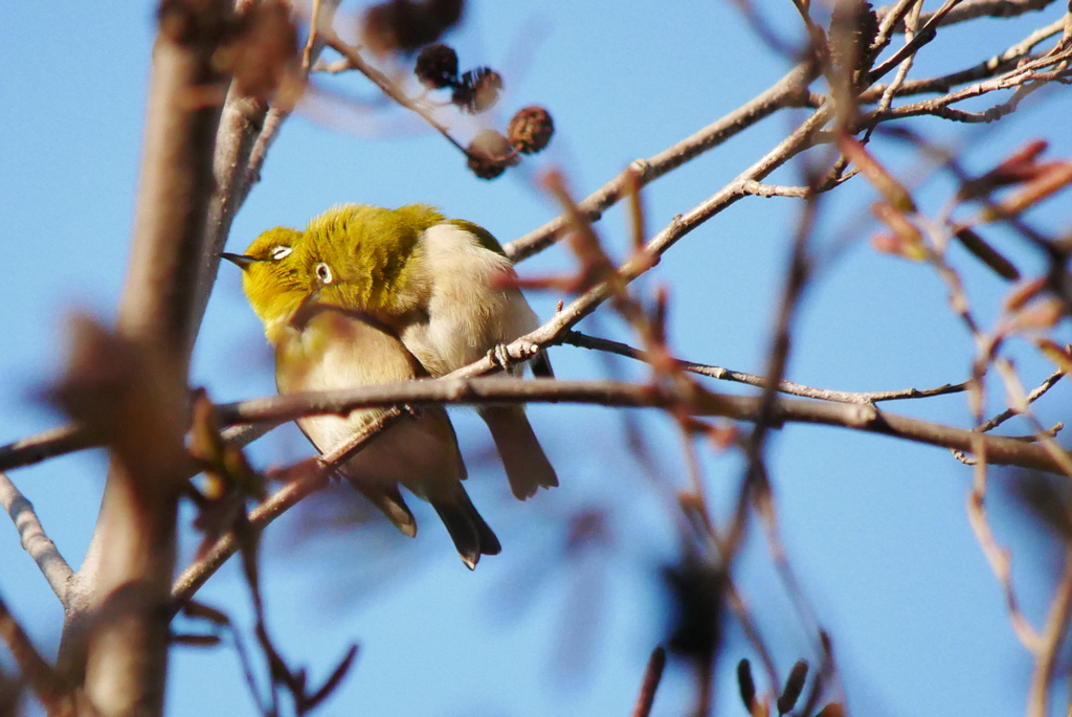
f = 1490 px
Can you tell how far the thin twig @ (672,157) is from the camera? The camera is 48.9 centimetres from the thin twig @ (672,157).
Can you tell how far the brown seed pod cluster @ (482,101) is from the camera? The camera is 36.5 centimetres from the brown seed pod cluster @ (482,101).
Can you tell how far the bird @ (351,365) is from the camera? The camera is 46.6 centimetres from the bird @ (351,365).
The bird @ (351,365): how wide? Probably around 4.2 centimetres.
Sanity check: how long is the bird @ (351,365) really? About 12.5 centimetres.
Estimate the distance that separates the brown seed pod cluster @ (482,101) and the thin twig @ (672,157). That's roughly 13.6 centimetres.
